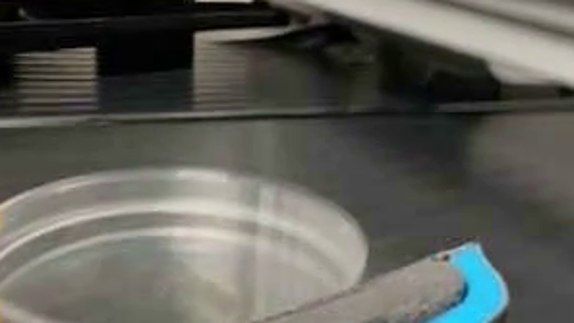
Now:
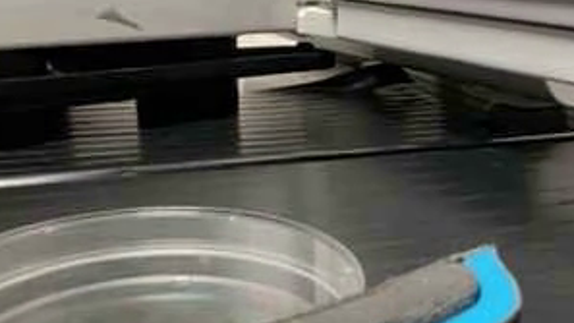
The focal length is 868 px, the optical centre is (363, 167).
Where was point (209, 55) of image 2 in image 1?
[172, 8]
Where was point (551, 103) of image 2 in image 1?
[486, 76]
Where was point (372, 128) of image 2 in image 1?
[320, 87]
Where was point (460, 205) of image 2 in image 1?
[408, 170]
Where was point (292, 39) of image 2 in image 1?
out of view
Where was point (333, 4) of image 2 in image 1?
out of view
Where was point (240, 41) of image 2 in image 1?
out of view
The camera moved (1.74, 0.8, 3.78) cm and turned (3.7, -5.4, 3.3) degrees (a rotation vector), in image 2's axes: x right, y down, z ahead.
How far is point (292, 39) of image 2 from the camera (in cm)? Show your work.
In image 1: out of view, so can't triangulate
Estimated depth ≈ 52.5 cm
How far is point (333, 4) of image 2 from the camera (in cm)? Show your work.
In image 1: out of view, so can't triangulate
Estimated depth ≈ 48.7 cm
